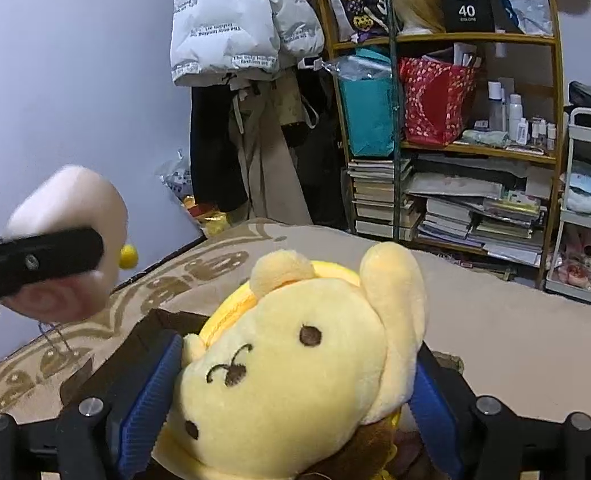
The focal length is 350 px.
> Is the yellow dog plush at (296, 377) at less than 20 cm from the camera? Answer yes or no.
Yes
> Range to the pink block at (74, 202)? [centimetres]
12.6 cm
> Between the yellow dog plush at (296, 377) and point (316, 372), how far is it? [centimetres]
0.6 cm
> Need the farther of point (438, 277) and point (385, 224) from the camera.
Point (385, 224)
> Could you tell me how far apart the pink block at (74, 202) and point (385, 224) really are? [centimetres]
105.9 cm
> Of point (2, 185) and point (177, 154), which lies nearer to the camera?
Point (2, 185)
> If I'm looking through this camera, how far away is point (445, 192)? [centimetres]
99.3 cm
